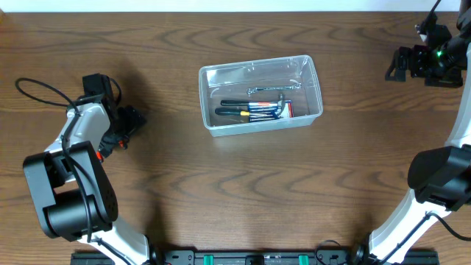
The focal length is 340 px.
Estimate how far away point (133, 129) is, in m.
0.841
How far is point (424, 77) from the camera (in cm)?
64.5
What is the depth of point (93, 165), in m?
0.470
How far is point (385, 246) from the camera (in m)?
0.639
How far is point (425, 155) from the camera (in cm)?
52.2
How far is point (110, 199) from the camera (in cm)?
50.6
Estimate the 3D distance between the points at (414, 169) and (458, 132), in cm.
9.4
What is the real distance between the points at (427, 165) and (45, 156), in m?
0.558
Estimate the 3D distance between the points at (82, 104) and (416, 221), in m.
0.644
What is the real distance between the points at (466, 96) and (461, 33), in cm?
11.4
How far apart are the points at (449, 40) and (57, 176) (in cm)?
69.8
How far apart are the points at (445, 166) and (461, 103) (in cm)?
11.4
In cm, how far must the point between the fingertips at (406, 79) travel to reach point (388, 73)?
5.4
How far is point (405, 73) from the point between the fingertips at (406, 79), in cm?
9.0
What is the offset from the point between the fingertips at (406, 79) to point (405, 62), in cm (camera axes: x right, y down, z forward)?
-4.3, -2.1, -8.2
